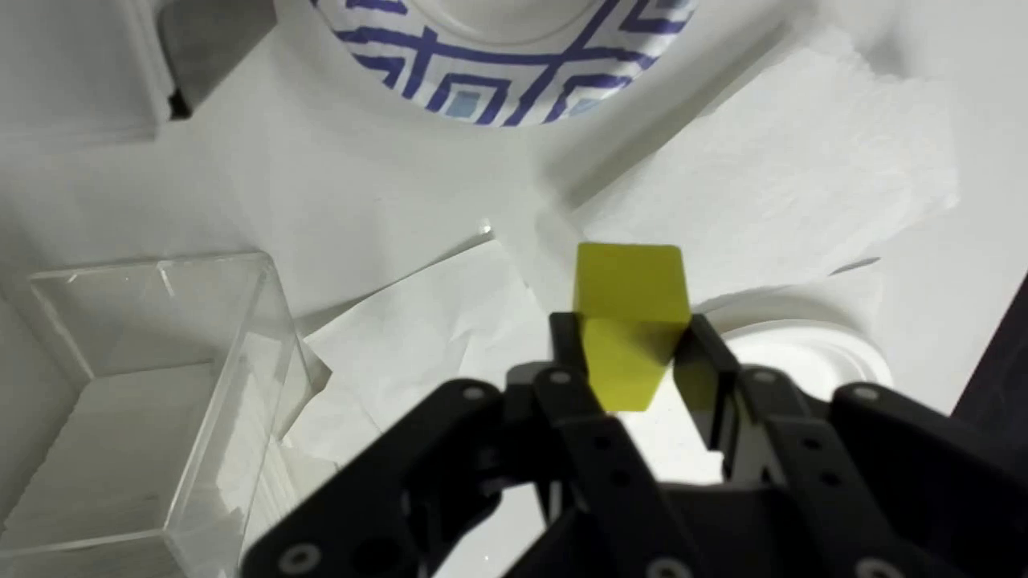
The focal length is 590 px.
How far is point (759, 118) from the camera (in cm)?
28.0
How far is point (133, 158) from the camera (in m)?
0.262
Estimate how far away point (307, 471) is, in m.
0.391
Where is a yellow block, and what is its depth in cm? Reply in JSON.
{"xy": [633, 311], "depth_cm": 15.7}
